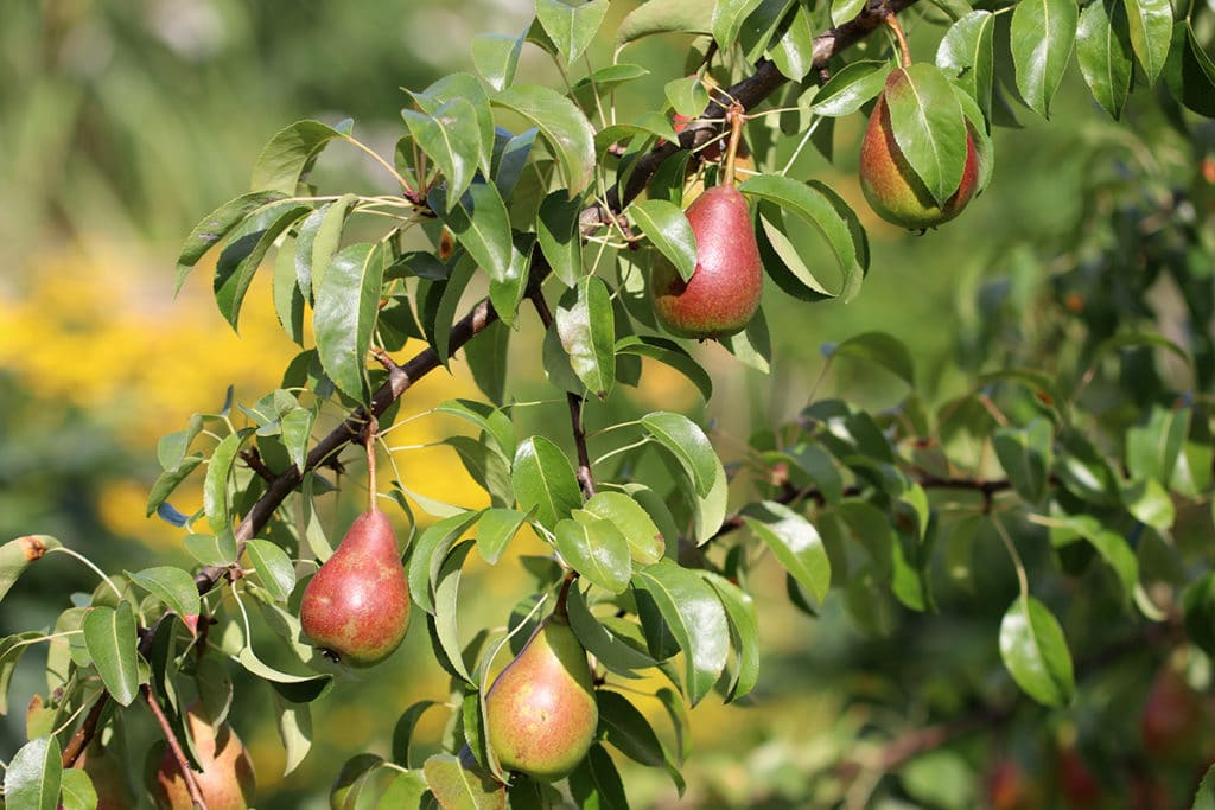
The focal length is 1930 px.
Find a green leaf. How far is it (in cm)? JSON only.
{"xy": [349, 314], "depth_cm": 88.6}
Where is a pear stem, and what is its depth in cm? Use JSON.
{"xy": [370, 461], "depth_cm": 92.7}
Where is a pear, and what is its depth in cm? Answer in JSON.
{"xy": [544, 706], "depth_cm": 89.5}
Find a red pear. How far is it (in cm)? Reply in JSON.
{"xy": [358, 595], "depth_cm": 91.5}
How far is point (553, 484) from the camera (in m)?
0.918
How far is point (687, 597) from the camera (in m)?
0.875
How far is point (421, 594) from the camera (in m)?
0.909
